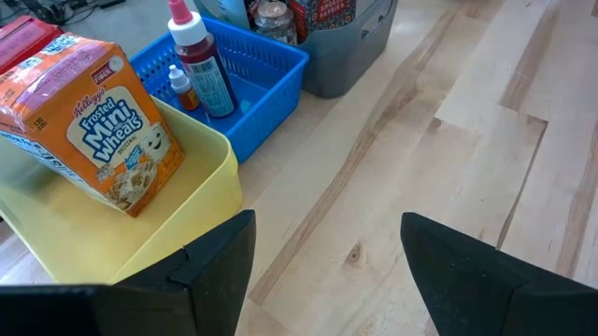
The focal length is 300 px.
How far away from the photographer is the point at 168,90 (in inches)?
12.56

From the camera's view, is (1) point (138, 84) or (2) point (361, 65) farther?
(2) point (361, 65)

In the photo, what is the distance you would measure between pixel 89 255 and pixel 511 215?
33.1 centimetres

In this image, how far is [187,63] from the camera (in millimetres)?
256

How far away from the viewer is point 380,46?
32.6cm

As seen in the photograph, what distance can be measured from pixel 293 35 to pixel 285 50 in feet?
0.192

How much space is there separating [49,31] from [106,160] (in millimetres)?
90

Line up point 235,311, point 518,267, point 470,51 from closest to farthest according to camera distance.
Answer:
point 518,267 < point 235,311 < point 470,51

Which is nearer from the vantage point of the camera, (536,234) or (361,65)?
(536,234)

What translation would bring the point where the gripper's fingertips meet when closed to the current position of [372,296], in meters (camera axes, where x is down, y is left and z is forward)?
(0.067, -0.038, 0.096)

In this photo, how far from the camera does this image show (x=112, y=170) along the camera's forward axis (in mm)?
215

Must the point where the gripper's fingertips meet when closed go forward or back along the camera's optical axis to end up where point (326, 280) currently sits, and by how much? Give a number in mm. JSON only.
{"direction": "forward", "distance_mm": 105}

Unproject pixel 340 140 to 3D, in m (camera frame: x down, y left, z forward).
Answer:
(-0.028, -0.036, 0.280)

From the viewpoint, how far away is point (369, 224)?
9.19 inches

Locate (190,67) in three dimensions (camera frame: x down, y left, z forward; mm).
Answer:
(-89, 96, 259)

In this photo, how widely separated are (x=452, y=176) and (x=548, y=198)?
69 mm

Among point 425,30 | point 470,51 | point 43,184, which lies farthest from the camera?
point 425,30

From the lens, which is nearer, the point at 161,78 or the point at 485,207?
the point at 485,207

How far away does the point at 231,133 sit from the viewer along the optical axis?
0.229 m

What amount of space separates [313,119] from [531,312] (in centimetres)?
25.8

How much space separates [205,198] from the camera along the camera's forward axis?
0.195 m

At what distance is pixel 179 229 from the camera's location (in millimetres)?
189

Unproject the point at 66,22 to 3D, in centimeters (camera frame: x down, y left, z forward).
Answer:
(-104.8, 166.5, 212.2)

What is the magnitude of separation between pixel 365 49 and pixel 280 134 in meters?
0.119

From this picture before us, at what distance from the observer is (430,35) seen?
348 millimetres

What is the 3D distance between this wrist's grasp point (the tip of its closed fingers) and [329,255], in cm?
12.2

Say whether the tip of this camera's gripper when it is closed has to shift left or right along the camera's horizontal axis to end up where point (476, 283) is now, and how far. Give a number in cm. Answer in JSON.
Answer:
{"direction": "right", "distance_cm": 2.9}
